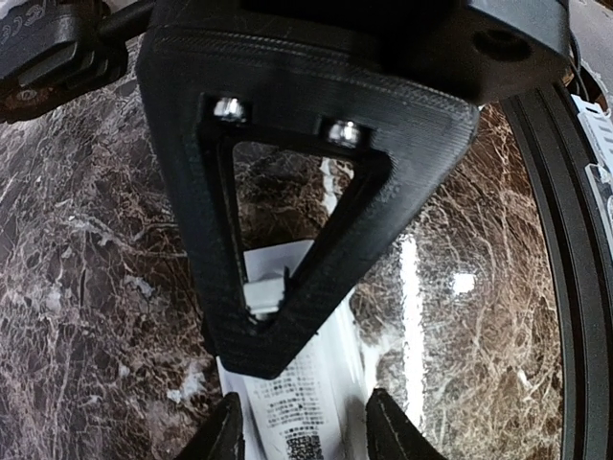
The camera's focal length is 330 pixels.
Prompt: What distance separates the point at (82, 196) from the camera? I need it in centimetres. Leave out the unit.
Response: 14.6

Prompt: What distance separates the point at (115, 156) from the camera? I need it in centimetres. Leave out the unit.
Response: 15.5

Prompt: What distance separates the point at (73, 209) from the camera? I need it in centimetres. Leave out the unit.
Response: 14.3

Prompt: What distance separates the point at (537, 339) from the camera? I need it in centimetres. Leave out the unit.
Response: 11.9

